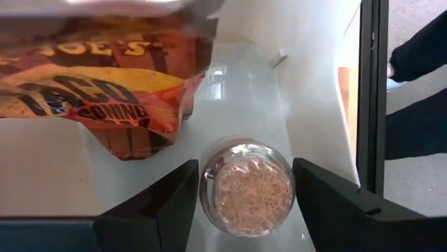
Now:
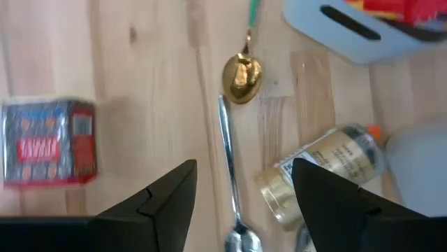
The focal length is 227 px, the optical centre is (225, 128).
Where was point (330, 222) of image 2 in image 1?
on the gripper
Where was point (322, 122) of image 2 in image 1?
out of view
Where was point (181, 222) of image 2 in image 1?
on the gripper
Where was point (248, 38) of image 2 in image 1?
out of view
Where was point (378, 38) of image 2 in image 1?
out of view
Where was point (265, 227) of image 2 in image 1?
out of view
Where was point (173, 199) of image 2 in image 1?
on the gripper
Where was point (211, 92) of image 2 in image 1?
out of view
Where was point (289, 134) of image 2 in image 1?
out of view
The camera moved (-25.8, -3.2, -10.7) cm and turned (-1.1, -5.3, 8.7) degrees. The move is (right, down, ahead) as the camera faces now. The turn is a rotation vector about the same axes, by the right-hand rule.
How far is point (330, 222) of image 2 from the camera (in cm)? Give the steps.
Same point in image 1: it moves with the camera, so can't triangulate
Estimated depth ≈ 7.5 cm
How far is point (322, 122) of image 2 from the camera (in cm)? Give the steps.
Same point in image 1: out of view, so can't triangulate
Estimated depth ≈ 25.0 cm
